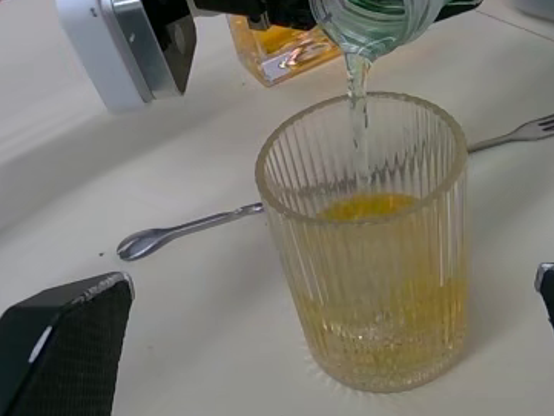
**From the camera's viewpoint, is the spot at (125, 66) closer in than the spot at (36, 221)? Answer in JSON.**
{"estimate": true}

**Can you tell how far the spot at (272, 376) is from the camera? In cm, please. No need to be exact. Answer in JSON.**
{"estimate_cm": 24}

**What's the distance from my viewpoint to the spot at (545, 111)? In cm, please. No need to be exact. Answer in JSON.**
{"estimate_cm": 33}

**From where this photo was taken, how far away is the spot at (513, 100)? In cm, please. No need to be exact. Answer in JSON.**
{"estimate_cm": 34}

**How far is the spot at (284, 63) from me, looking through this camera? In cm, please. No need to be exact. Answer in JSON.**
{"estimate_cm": 40}

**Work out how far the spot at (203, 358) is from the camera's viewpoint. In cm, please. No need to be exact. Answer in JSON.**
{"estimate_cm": 25}

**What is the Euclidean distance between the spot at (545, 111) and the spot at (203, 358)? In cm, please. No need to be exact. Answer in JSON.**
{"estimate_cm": 23}

